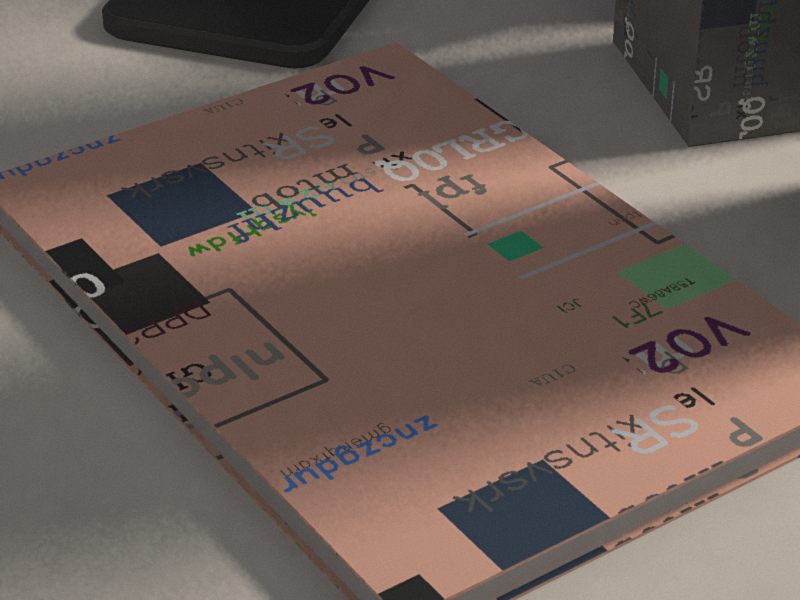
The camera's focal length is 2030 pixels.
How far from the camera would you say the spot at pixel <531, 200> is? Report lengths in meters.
~0.559m
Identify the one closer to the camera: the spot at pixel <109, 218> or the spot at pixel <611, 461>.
The spot at pixel <611, 461>
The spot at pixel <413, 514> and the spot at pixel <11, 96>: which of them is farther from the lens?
The spot at pixel <11, 96>
